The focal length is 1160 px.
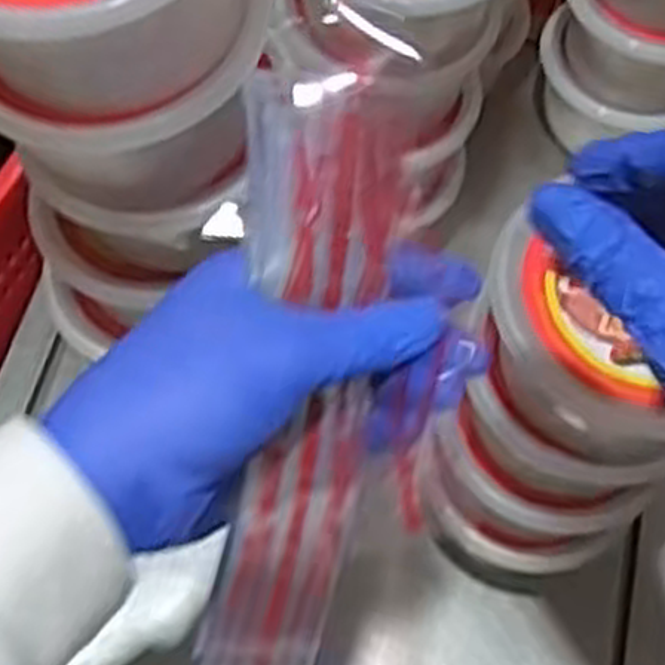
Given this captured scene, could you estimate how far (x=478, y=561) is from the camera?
61.7cm

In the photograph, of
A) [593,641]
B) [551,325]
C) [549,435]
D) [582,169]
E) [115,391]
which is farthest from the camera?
[593,641]

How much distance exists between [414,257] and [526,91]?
0.457 m

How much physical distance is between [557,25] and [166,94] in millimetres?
433

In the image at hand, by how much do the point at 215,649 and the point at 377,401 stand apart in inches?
3.86

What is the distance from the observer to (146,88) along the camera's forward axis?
39.6 cm

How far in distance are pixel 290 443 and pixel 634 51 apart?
0.444 meters

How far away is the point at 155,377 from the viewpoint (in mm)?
347

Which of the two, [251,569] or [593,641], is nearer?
[251,569]

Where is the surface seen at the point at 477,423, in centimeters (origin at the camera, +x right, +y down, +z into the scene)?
(7.0, 4.4, 55.5)

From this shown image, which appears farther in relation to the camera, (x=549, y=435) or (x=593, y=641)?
(x=593, y=641)

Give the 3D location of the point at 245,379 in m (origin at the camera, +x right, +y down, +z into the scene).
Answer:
(-0.026, 0.014, 0.349)

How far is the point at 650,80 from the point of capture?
0.725m

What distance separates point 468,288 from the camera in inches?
15.13

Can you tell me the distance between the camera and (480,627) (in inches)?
25.03

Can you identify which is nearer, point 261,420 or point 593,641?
point 261,420

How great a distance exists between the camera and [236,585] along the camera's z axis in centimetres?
38.4

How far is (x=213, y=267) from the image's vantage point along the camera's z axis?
0.380 m

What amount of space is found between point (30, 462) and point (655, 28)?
20.38 inches

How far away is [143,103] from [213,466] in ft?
0.438

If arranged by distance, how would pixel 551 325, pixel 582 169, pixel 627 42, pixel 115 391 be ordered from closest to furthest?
pixel 115 391 < pixel 582 169 < pixel 551 325 < pixel 627 42

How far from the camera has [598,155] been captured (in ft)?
1.248

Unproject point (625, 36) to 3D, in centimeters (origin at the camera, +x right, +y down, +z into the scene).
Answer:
(18.3, -18.5, 71.0)
